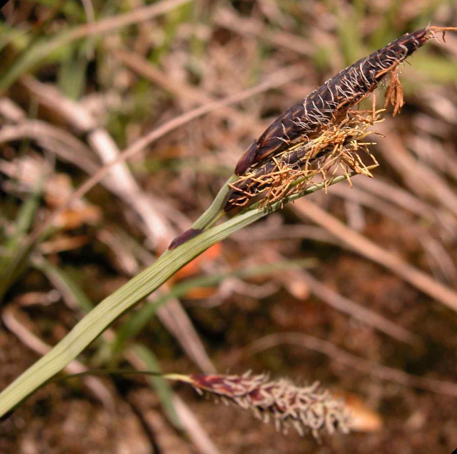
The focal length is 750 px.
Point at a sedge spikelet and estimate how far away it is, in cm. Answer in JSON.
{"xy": [278, 401], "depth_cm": 8.1}
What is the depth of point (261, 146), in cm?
7.6
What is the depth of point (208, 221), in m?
0.078
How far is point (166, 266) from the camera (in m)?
0.077
